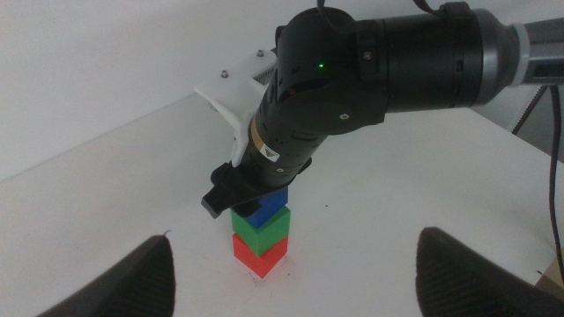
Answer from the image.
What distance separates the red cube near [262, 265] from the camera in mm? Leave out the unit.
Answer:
482
